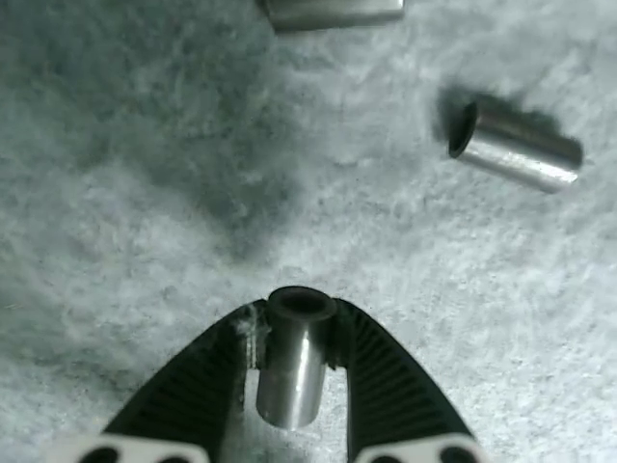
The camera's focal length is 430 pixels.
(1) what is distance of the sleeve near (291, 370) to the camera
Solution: That's 11.5cm.
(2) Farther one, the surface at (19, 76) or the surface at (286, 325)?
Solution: The farther one is the surface at (19, 76).
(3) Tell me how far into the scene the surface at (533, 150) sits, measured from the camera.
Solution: About 13.0cm from the camera.
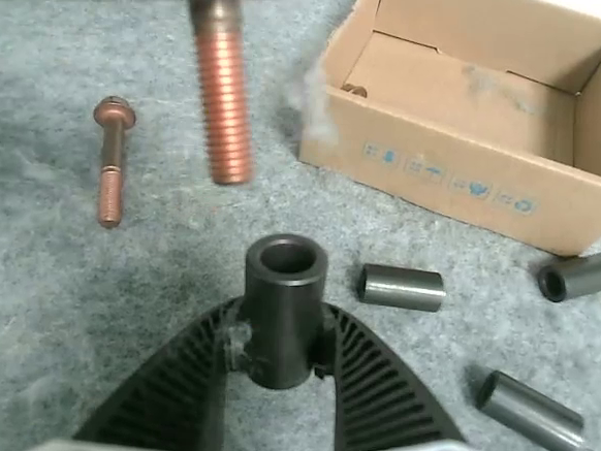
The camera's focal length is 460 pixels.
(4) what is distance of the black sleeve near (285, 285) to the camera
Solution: That's 9.6cm.
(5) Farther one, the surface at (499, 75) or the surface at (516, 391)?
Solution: The farther one is the surface at (499, 75).
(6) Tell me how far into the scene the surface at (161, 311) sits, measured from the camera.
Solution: About 19.4cm from the camera.
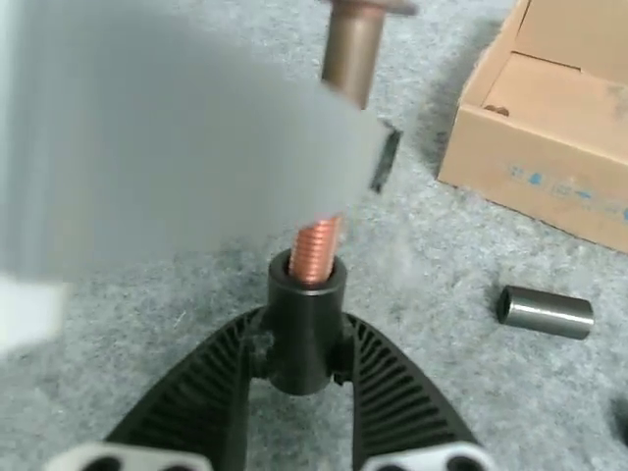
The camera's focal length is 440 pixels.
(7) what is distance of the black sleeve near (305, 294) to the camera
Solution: That's 9.6cm.
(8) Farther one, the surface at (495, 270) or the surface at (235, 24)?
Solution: The farther one is the surface at (235, 24).
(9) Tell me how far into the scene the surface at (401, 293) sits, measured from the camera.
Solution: About 20.6cm from the camera.
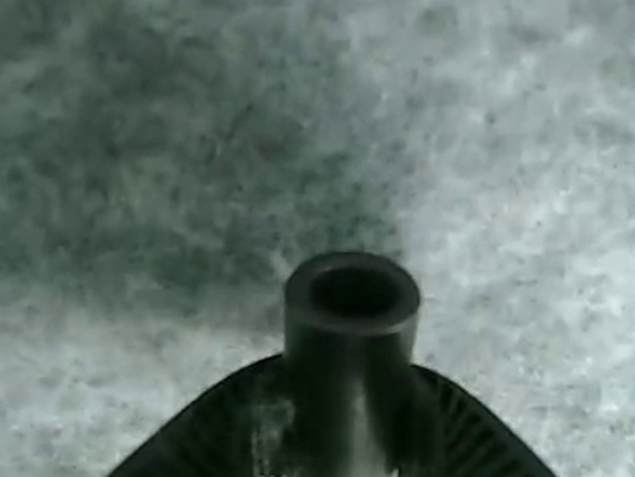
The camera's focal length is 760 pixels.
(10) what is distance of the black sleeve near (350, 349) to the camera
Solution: That's 9.8cm.
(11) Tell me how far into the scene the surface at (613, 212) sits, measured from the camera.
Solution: About 13.0cm from the camera.
